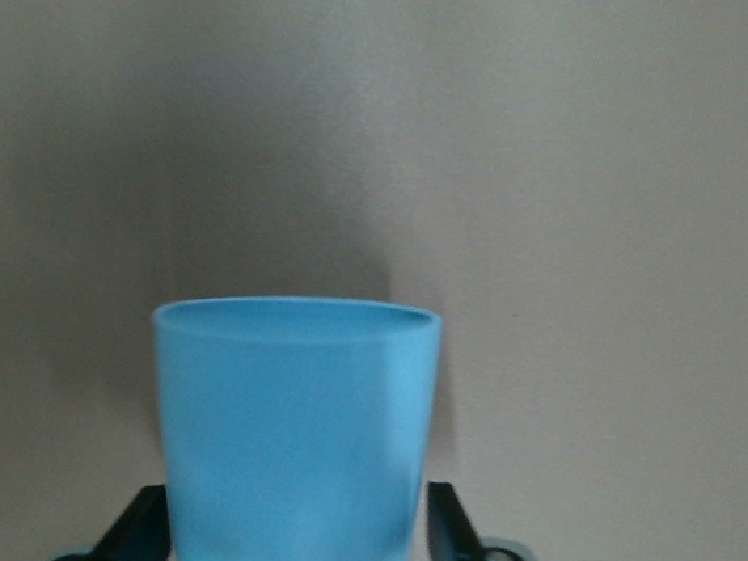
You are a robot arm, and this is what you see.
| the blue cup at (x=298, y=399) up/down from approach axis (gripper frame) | 0.045 m up |
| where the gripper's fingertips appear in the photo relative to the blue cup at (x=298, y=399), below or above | below |
